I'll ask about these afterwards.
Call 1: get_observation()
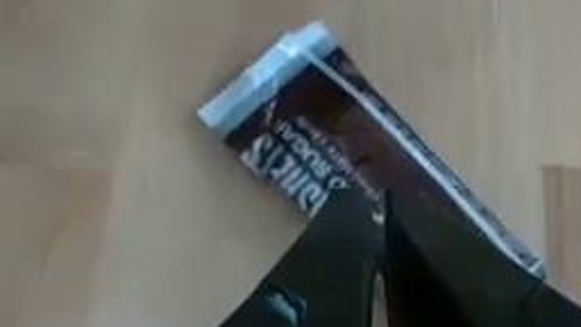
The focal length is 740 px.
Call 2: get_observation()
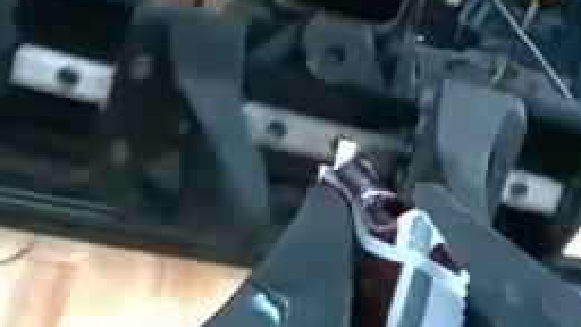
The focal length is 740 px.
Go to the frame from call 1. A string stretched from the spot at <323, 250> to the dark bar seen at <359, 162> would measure 6.5 cm.
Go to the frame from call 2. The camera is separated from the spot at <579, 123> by 22.5 cm.
